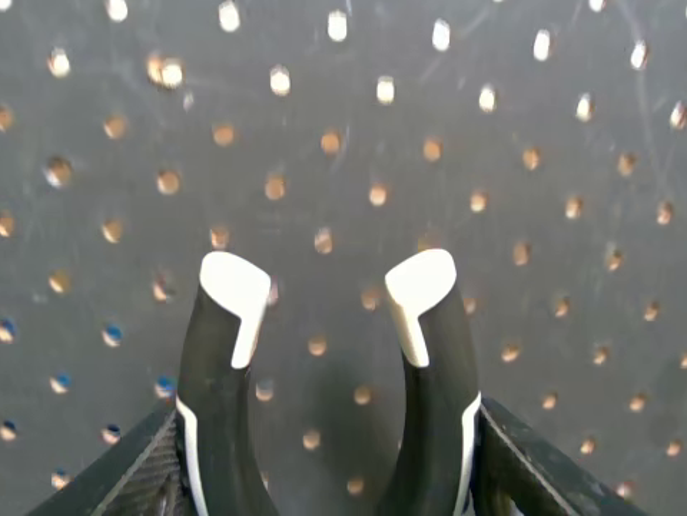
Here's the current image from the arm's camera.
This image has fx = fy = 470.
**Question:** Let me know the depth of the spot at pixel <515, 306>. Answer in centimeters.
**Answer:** 12.7

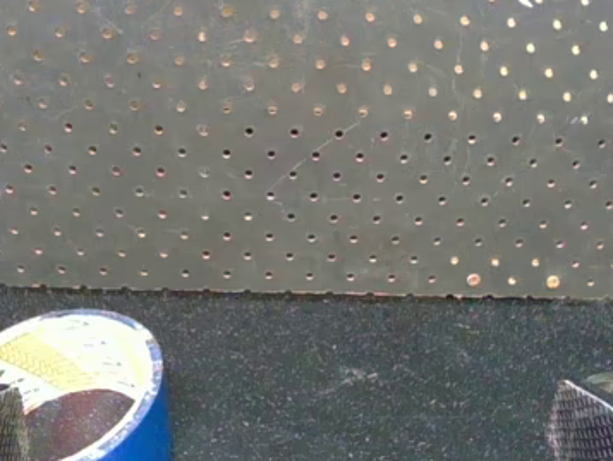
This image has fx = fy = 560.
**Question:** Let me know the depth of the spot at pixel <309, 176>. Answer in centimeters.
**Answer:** 32.8

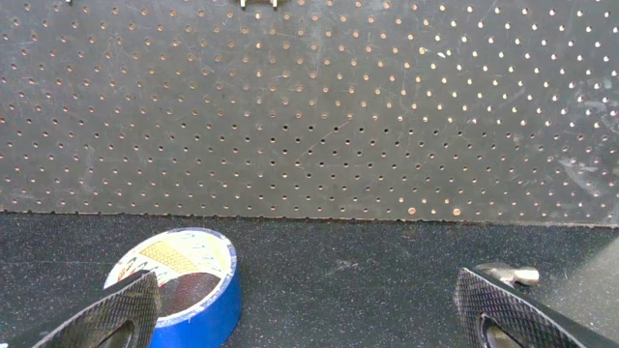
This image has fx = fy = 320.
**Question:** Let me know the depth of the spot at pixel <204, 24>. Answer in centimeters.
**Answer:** 28.5

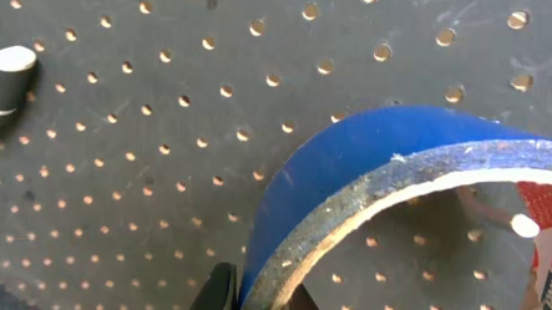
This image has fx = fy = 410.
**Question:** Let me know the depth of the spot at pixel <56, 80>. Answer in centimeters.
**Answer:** 17.1

